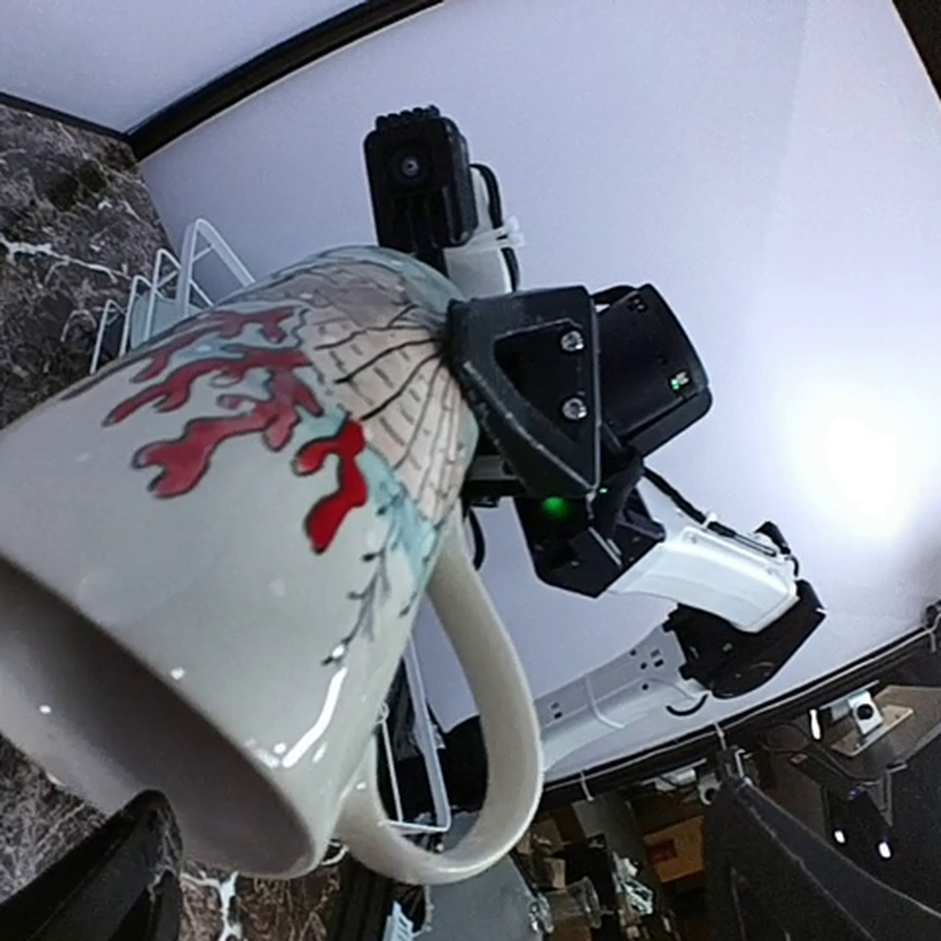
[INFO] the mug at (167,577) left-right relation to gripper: Left.
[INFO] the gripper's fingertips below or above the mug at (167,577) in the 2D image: Below.
